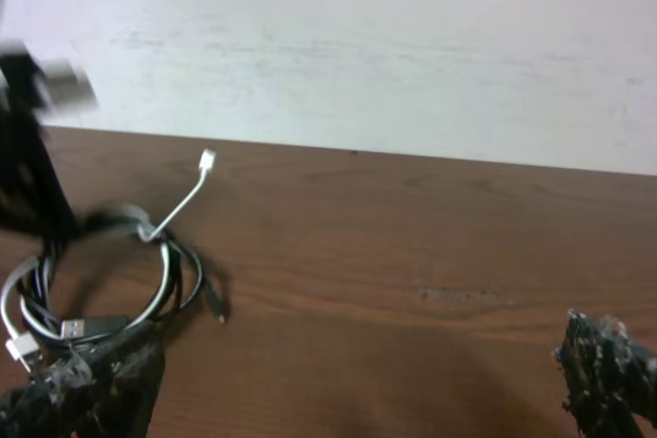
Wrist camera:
Camera view: the plug at [21, 345] left or right of the gripper?
left
Approach-axis distance from fingertips to the plug at [21, 345], please. In cm, please.
approximately 14.2 centimetres
